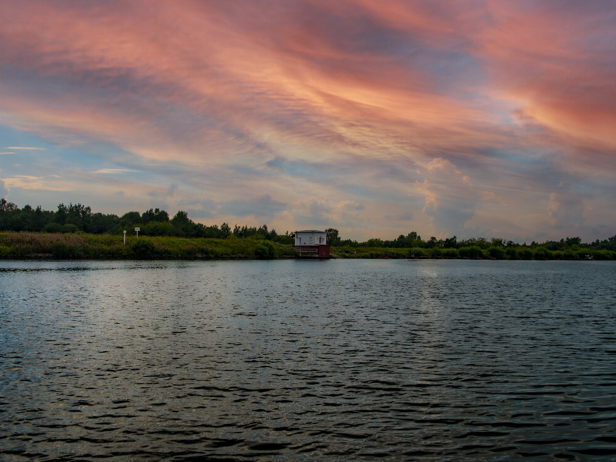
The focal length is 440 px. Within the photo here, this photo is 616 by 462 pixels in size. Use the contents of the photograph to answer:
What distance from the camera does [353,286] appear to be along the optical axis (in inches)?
2657

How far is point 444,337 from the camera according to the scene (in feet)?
92.4

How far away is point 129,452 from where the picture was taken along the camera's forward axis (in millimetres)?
12287

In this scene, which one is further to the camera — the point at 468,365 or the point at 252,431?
the point at 468,365

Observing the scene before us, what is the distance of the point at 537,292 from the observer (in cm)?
6112

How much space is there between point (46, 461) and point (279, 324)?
21562 millimetres

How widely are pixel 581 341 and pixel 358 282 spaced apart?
161 ft

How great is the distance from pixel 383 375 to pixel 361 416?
5.16 metres

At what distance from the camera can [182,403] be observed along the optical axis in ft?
53.1

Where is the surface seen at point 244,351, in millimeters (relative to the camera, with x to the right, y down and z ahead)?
(-3454, 6630, 24146)

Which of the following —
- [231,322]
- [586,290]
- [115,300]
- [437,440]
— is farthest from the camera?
[586,290]

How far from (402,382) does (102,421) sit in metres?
11.5

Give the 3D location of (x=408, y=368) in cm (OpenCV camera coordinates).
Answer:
(486, 661, 2090)

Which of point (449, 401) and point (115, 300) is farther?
point (115, 300)

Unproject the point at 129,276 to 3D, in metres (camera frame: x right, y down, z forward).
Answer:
(-31.83, 8.22, 79.26)

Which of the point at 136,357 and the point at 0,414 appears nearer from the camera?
the point at 0,414

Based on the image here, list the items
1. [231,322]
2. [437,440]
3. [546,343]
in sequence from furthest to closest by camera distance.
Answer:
[231,322], [546,343], [437,440]

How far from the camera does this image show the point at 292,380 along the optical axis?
18977 mm

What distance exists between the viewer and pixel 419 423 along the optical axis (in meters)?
14.2

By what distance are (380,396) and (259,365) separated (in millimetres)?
6928

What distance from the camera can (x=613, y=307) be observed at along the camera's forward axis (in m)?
44.1

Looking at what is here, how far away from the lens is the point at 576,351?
24463 millimetres

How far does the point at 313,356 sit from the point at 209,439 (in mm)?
10464
